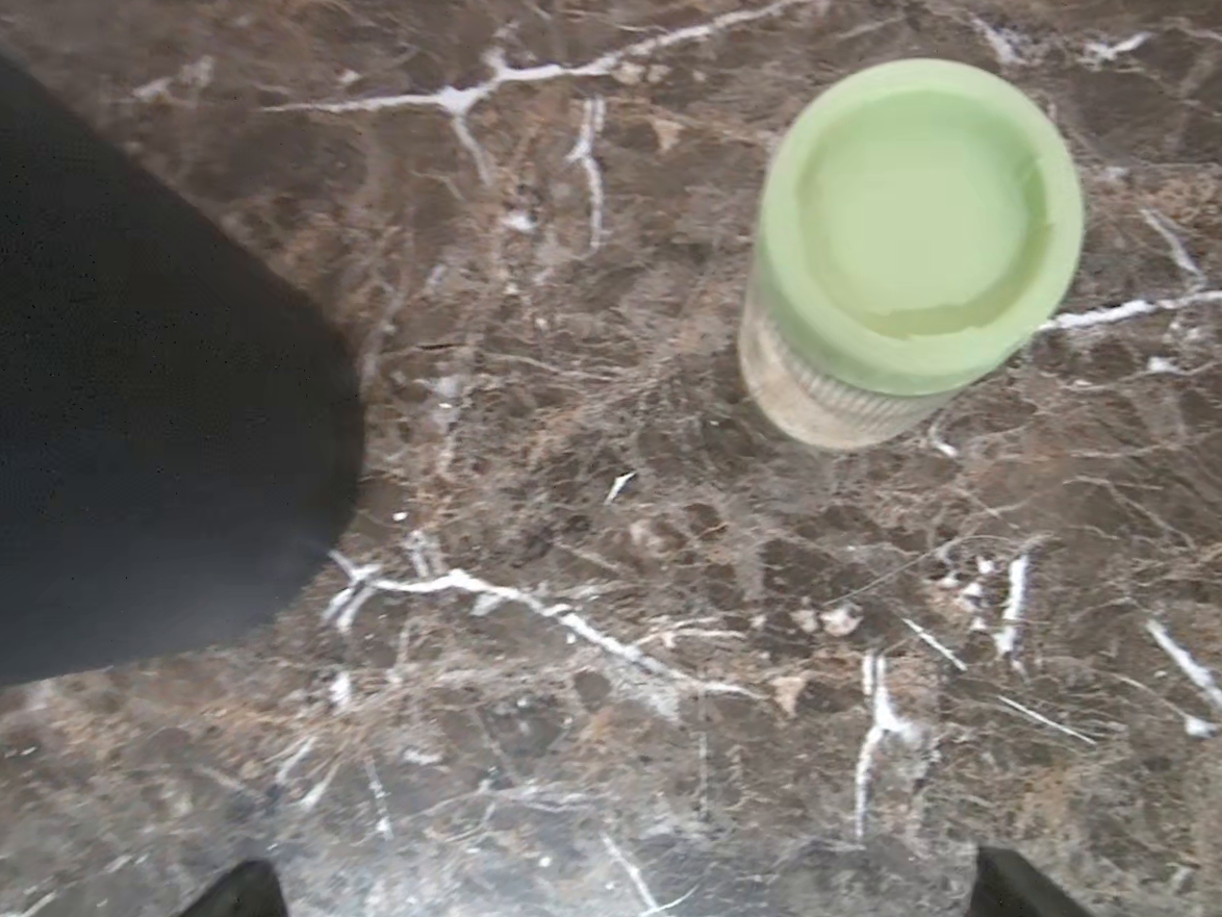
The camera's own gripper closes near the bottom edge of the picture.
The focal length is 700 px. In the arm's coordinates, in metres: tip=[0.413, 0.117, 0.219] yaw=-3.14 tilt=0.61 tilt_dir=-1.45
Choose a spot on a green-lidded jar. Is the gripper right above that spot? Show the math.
Green-lidded jar: at (918, 230)
Where the gripper would land: (669, 692)
Error right in the image ≈ 0.068 m
Error up in the image ≈ 0.126 m
Image right, in the arm's axes = (cos(yaw), sin(yaw)) = (cos(-3.14), sin(-3.14)) = (-1.000, -0.002)
Image up, in the arm's axes = (-sin(yaw), cos(yaw)) = (0.002, -1.000)
Move = error right × image right + error up × image up = 0.068 × (-1.000, -0.002) + 0.126 × (0.002, -1.000) = (-0.068, -0.126) m
New position = tip + move = (0.413, 0.117) + (-0.068, -0.126) = (0.345, -0.009) m
Length of the move = √((-0.068)² + (-0.126)²) = 0.143 m
Lined up (within 0.02 m)? 0.143 ≥ 0.02, so no
